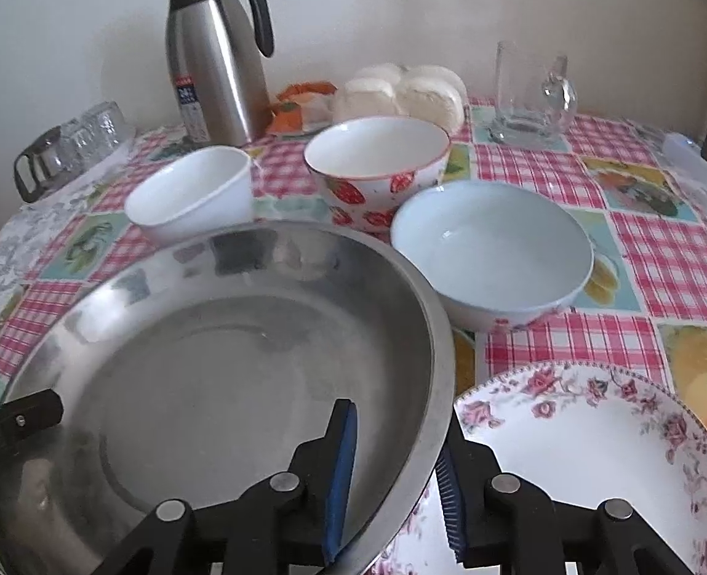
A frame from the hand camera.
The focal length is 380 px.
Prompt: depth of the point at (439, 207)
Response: approx. 0.234 metres

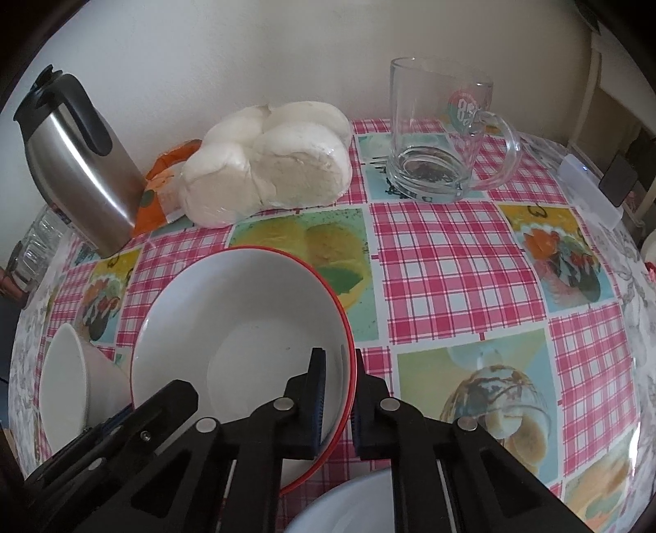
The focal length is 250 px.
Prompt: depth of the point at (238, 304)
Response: approx. 0.141 metres

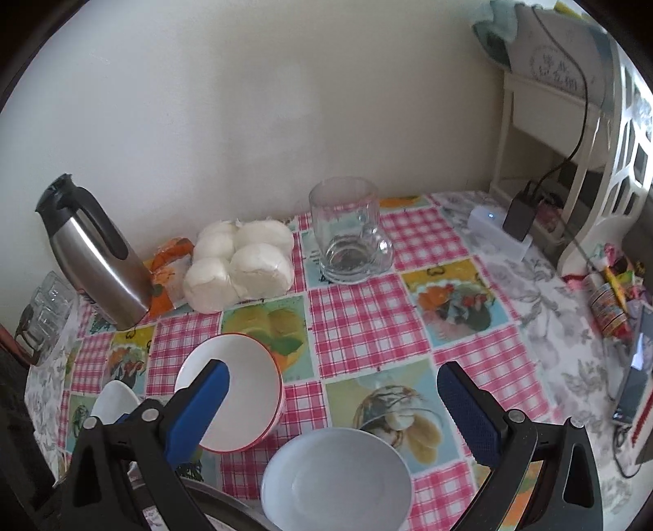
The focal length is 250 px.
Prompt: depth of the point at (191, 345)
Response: approx. 0.291 metres

